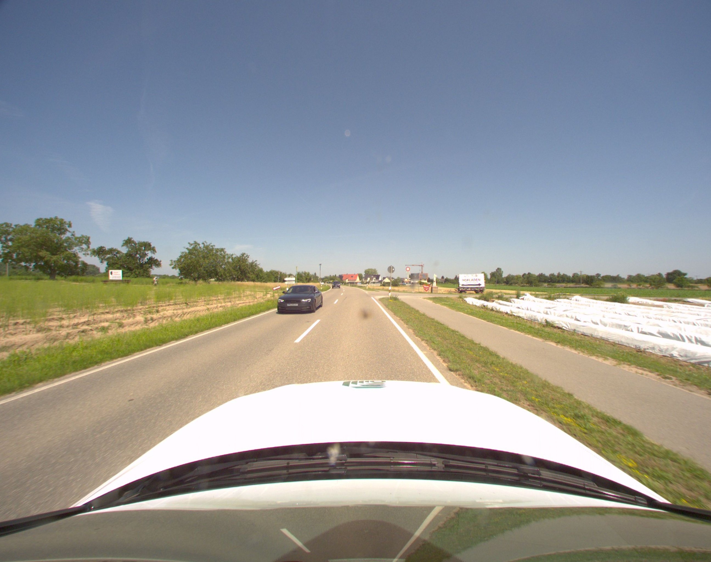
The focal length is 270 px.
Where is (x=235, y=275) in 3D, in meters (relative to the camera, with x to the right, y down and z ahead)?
(-28.39, -0.80, 60.45)

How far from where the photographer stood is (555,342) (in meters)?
7.94

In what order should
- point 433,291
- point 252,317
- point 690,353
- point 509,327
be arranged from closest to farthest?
point 690,353, point 509,327, point 252,317, point 433,291

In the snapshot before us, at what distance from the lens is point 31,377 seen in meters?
4.19

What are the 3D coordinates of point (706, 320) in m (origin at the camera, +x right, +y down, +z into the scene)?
(17.51, 2.04, 13.45)

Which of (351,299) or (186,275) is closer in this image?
(351,299)

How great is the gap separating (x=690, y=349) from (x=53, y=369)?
14671mm

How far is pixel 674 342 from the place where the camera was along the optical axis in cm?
775

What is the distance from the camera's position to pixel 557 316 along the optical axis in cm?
1284

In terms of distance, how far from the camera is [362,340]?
687 centimetres

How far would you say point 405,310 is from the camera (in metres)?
14.3

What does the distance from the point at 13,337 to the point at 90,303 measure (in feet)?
16.2

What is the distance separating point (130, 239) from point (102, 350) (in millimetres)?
92782

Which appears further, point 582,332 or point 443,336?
point 582,332

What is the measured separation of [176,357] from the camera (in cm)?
548

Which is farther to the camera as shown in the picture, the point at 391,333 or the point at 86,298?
the point at 86,298

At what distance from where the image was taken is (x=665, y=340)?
810 cm

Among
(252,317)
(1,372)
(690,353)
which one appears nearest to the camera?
(1,372)

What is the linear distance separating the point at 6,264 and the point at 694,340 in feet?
328

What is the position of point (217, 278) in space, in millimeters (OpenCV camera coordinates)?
(-27857, -227, 52019)

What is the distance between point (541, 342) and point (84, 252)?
277 ft

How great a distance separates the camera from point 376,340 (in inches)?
267

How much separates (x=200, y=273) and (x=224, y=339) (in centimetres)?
5145
